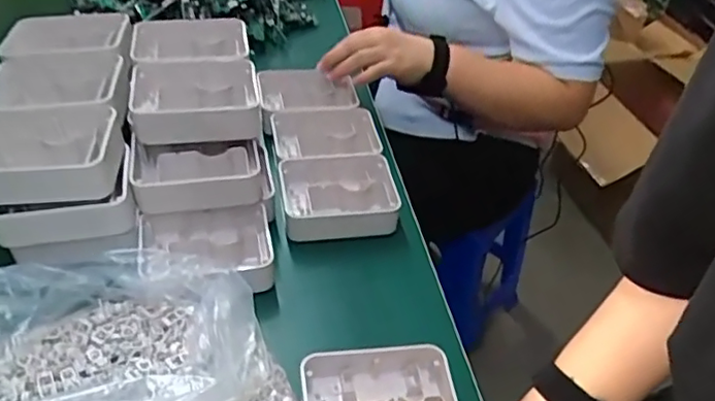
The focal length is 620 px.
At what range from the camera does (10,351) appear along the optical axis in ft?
1.661

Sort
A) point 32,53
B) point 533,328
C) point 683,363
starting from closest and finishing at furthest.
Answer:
1. point 683,363
2. point 32,53
3. point 533,328

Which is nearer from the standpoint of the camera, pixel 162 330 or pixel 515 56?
pixel 162 330

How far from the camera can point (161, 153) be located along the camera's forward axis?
0.643 metres

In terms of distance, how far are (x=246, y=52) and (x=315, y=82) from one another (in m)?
0.157

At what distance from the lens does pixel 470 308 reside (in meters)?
1.328

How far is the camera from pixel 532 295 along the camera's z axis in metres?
1.356

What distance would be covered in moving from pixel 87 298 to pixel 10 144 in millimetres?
160

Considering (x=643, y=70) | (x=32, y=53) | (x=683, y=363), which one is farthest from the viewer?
(x=643, y=70)

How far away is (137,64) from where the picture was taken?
0.680m

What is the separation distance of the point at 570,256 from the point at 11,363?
1.130 metres

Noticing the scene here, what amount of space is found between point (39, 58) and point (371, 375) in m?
0.469

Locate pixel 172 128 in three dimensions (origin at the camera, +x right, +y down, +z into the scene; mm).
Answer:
(-182, -70, 627)

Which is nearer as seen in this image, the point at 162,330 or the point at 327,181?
the point at 162,330

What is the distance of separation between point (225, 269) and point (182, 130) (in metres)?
0.151

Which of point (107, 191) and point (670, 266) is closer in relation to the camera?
point (670, 266)

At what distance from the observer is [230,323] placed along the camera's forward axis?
1.643 feet

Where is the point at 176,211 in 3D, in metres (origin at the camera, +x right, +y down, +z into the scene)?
(-0.182, 0.013, 0.631)

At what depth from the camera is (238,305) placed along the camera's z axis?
1.732ft

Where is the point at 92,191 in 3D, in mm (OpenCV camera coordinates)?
(-235, -7, 557)

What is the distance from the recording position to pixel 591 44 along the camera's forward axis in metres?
0.842

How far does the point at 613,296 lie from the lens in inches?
16.15

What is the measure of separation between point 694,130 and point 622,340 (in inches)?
6.01
